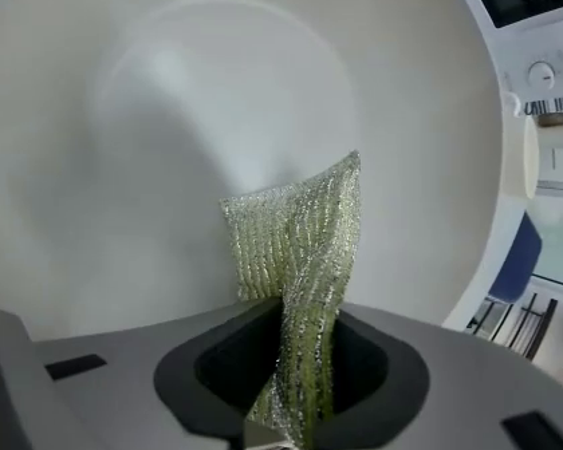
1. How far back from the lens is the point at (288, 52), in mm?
114mm.
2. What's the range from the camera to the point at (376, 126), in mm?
125mm.
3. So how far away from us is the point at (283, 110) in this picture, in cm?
12cm.
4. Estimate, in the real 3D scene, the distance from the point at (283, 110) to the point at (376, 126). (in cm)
7cm.
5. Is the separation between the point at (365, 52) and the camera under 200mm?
Yes.
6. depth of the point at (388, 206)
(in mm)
116mm.
